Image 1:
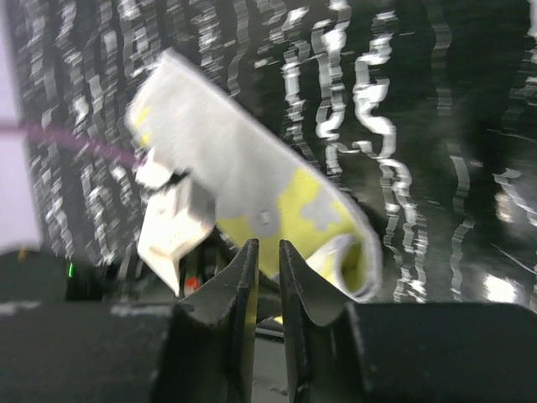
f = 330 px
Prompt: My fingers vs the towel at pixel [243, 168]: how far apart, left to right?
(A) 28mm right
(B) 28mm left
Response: B

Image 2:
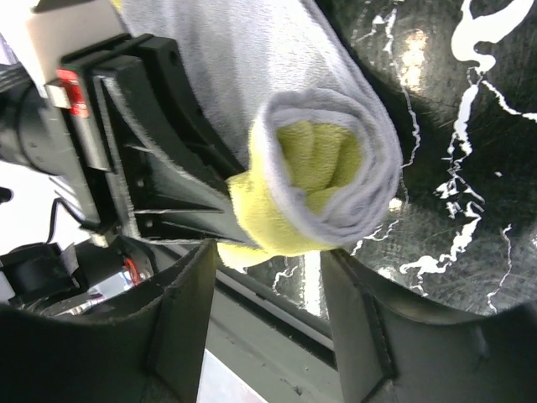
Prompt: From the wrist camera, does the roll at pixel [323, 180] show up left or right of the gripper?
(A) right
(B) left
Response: A

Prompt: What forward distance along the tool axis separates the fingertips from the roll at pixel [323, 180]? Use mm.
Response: 15mm.

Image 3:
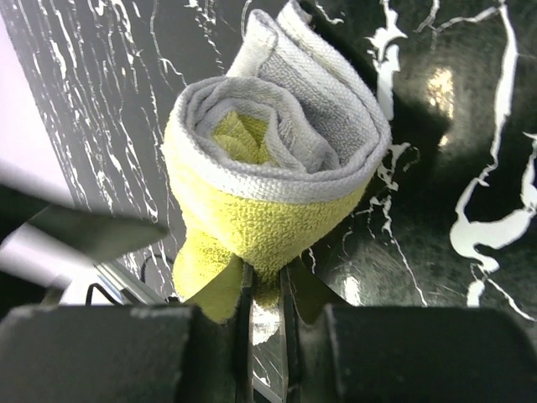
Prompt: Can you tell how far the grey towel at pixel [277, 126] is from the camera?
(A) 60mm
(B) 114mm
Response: B

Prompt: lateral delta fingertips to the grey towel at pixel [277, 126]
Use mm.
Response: 4mm right.

